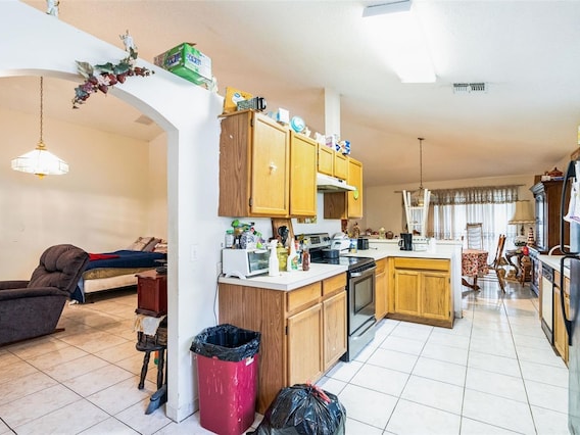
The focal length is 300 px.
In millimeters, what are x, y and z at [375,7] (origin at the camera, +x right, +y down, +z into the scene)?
(551, -1345, 1931)

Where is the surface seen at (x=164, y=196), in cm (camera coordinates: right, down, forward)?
(-301, -50, 753)

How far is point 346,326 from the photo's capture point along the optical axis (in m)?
2.78

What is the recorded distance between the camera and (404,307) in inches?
152

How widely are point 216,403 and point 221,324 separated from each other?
1.75 feet

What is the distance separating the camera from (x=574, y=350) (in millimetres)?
1576

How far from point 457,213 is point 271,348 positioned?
7.55 meters

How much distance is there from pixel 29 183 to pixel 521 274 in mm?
9356

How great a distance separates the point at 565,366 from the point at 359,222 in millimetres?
7605

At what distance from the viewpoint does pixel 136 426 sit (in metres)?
1.99

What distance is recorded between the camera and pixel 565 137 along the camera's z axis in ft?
13.0

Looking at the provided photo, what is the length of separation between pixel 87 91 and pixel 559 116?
435 centimetres

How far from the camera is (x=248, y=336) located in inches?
83.5

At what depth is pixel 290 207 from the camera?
8.54ft

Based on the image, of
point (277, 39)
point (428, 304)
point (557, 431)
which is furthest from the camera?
point (428, 304)

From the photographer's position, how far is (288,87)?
3622 millimetres

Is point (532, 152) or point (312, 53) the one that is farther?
point (532, 152)

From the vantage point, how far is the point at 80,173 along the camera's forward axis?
20.8ft

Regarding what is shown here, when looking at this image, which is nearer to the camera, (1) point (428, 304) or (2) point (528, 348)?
(2) point (528, 348)

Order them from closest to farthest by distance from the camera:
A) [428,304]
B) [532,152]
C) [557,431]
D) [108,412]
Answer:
1. [557,431]
2. [108,412]
3. [428,304]
4. [532,152]

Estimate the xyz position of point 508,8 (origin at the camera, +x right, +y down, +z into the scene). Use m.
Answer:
(1.29, -1.23, 1.74)

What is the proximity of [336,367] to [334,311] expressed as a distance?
1.80ft

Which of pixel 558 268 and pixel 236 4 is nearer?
pixel 236 4
